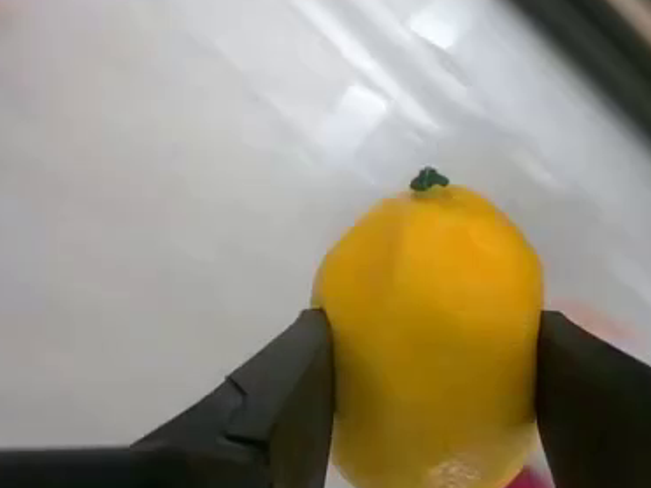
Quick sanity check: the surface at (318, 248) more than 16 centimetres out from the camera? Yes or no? yes
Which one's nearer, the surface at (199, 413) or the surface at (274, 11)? surface at (199, 413)
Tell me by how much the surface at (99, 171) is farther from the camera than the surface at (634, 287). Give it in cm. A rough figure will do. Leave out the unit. 5
